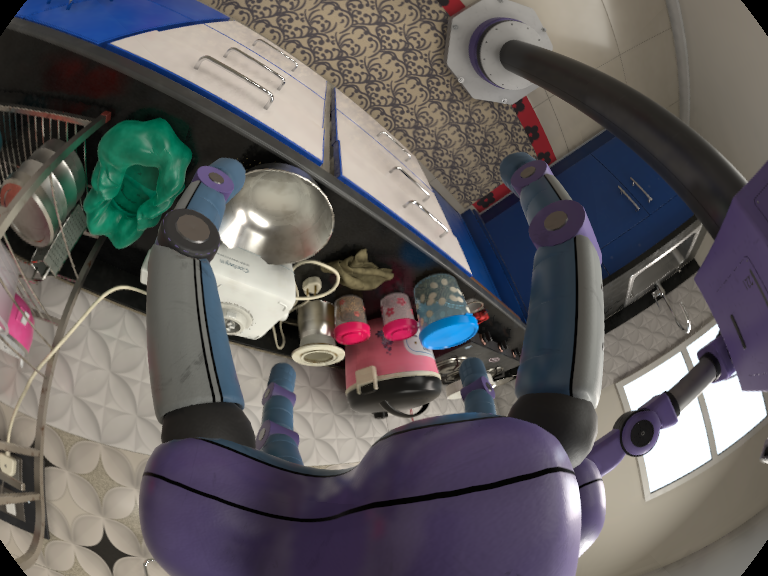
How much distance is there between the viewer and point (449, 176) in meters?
1.380

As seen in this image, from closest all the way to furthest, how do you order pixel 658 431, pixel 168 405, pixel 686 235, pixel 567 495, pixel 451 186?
pixel 567 495, pixel 168 405, pixel 658 431, pixel 686 235, pixel 451 186

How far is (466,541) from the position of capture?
0.018 meters

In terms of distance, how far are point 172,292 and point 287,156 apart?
0.368 m

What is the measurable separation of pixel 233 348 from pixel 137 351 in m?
0.248

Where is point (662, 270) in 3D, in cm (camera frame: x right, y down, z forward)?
(161.4, -10.1, 101.8)

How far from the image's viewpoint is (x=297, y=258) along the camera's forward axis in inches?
17.36

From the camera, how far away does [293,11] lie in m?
0.606

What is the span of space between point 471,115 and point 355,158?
0.903m

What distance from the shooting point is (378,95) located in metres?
0.973

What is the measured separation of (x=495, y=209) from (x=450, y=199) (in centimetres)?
30.4

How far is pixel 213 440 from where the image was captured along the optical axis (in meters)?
0.040

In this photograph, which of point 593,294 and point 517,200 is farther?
point 517,200

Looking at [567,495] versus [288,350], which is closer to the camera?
[567,495]

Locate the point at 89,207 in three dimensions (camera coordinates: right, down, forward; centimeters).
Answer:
(-44.5, -12.2, 23.3)

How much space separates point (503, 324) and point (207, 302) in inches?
42.28

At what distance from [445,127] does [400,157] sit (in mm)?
438

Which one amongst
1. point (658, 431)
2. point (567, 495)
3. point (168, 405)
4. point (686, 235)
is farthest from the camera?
point (686, 235)

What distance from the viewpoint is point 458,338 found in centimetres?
63.4

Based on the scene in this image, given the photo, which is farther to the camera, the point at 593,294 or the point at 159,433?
the point at 159,433

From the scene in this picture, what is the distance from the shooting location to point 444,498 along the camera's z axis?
0.88 inches

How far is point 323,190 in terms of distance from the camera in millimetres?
416

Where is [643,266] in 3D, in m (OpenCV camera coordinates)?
(1.156, -0.096, 0.845)
